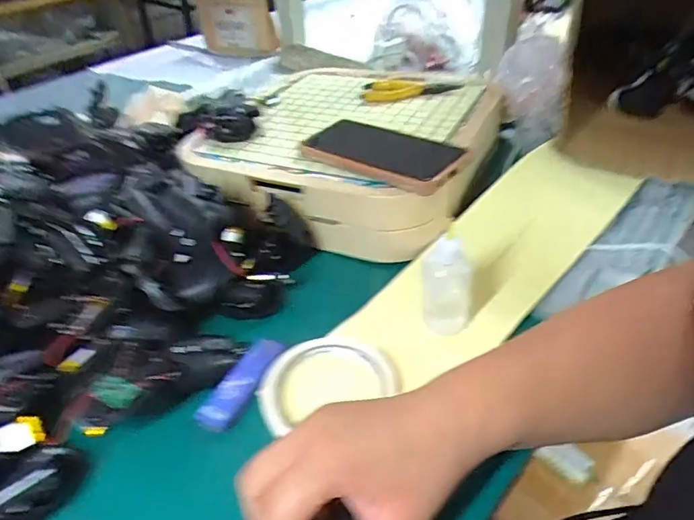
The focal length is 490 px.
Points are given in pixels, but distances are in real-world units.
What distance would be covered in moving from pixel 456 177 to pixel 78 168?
0.358 metres

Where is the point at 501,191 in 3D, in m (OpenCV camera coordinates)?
(0.155, -0.068, 0.488)

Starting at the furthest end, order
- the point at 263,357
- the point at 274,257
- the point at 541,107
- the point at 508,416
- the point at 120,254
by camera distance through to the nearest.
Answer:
the point at 541,107 > the point at 274,257 > the point at 120,254 > the point at 263,357 > the point at 508,416

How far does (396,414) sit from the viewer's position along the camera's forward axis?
0.267m

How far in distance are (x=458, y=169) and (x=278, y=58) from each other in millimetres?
543

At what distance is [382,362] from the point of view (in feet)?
1.232

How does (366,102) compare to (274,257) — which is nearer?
(274,257)

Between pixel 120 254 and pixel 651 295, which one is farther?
pixel 120 254

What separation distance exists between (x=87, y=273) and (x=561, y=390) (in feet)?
1.173

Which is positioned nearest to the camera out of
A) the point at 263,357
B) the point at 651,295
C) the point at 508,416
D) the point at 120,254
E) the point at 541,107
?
the point at 508,416

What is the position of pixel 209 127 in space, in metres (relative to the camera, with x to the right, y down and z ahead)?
(-0.153, -0.147, 0.543)

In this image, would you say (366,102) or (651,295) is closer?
(651,295)

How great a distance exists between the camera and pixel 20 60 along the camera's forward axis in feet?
5.139

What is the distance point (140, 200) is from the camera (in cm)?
45.7

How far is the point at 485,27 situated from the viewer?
74.8 cm

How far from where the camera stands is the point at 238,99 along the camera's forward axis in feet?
2.455

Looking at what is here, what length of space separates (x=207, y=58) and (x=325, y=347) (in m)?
0.712

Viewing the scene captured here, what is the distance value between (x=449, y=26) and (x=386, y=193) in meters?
0.514

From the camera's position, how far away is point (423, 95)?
0.591m

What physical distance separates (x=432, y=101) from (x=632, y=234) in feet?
0.856

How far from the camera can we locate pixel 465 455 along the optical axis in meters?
0.256

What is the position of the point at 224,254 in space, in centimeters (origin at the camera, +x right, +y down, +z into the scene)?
(-10.7, -0.4, 42.5)

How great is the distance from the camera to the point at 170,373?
1.157 feet
